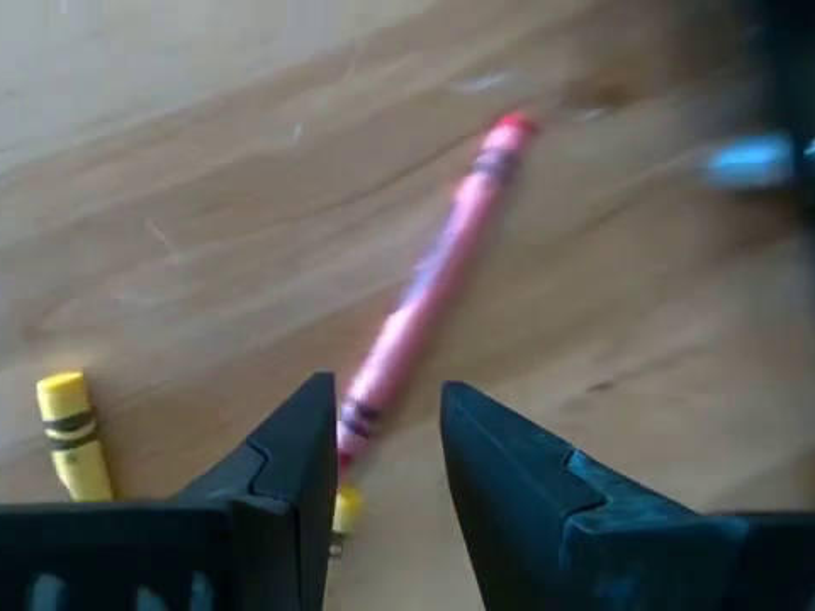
Does a move to the right take the gripper away from the yellow crayon near (60, 389)?
yep
Does moving the gripper forward 35 millimeters result in the fingertips stopping short of the pink crayon near (377, 382)?
nope
Direction check: does moving the yellow crayon near (60, 389) to the pink crayon near (377, 382) mean going left or right in the image?
right
